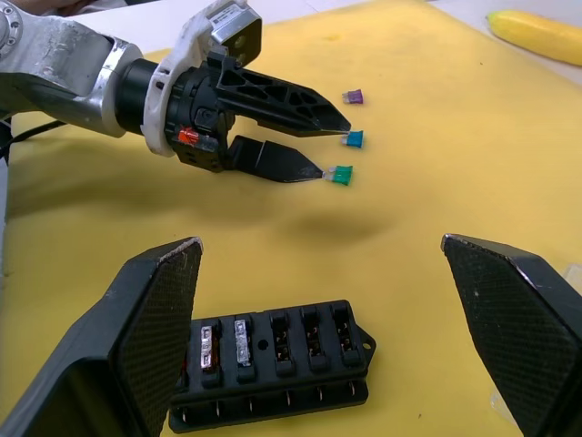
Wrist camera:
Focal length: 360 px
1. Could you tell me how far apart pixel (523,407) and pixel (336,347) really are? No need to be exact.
~0.10 m.
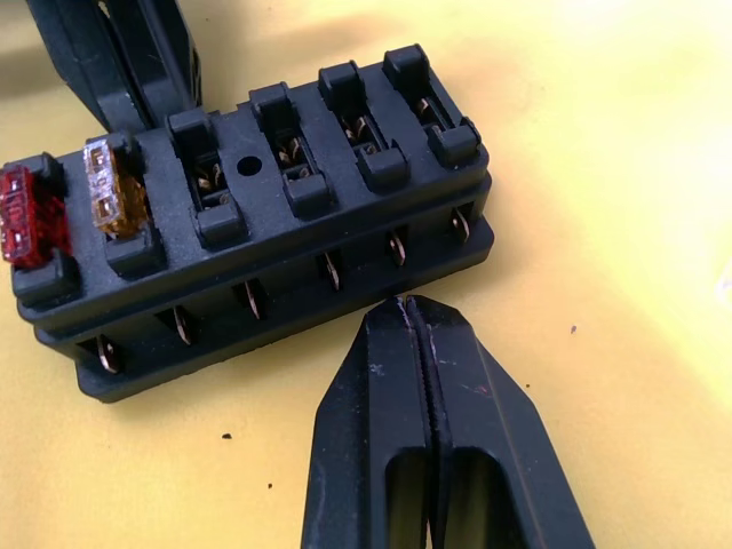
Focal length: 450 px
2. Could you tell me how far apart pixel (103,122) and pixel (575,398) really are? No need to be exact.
~0.12 m.
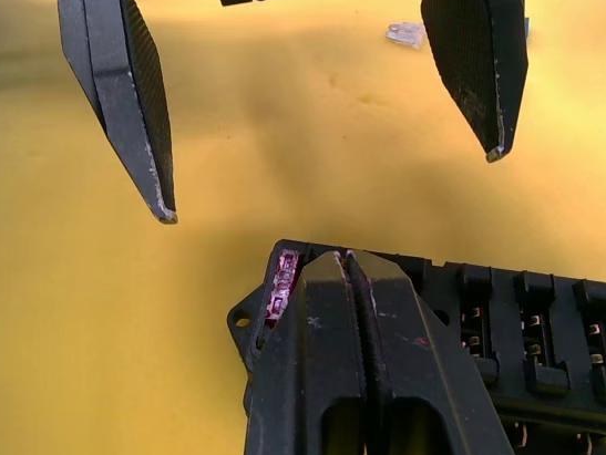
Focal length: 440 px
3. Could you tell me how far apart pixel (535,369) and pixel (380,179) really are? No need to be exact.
~0.08 m.
